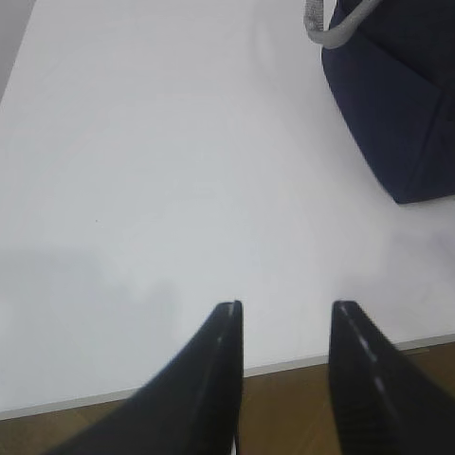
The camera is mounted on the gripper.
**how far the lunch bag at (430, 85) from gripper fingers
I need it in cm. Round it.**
About 25 centimeters.

